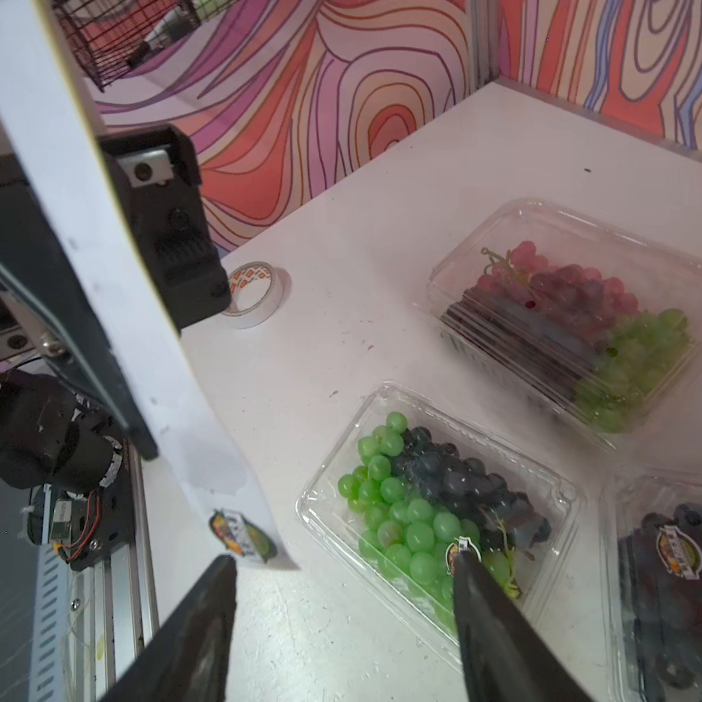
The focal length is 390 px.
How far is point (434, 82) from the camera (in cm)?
68.2
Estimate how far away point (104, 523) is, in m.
0.420
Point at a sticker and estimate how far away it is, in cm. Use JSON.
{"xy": [679, 551], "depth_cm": 21.4}
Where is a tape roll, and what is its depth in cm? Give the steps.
Position in the image: (254, 281)
Edge pixels: (248, 327), (260, 261)
Size in the image = √((260 − 248)² + (327 − 261)²) = 67 px
True size ≈ 9.7 cm
Depth = focal length × true size / size in the image = 390 × 9.7 / 67 = 56.5 cm
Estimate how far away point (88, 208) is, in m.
0.061
